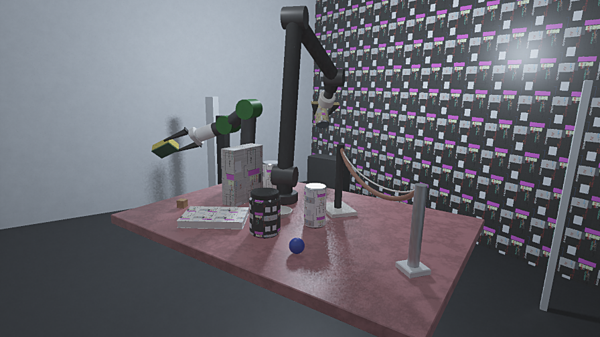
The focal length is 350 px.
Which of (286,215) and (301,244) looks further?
(286,215)

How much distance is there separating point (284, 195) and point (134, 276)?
1.745 meters

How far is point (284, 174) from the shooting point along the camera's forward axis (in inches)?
48.04

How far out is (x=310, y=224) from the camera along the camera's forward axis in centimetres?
103.3

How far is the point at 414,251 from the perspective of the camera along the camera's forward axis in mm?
781

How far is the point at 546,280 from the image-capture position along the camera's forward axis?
2.108m

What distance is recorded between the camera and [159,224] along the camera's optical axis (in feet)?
3.427

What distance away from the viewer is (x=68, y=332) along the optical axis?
187.4 centimetres

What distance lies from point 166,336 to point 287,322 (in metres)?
0.647

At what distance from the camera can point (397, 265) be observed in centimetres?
81.4

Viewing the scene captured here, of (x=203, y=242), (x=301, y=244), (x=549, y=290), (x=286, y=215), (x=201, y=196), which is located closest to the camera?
(x=301, y=244)

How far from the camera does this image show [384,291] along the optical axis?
0.724 meters

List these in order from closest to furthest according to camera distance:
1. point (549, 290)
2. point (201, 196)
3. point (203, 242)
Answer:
point (203, 242) → point (201, 196) → point (549, 290)

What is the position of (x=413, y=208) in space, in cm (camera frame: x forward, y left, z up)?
(76.9, -24.7, -8.8)

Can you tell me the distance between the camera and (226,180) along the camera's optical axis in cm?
120.2

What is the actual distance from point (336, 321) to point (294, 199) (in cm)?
110.0

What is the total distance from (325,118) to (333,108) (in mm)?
60

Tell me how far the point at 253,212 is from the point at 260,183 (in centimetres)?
36.4

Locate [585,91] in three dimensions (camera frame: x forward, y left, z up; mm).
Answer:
(1854, -1499, 402)

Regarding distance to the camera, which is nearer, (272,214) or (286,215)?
(272,214)

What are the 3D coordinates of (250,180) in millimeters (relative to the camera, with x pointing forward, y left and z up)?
(1256, 175, -44)

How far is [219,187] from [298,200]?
1.174 ft

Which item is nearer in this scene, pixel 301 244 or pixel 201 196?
pixel 301 244
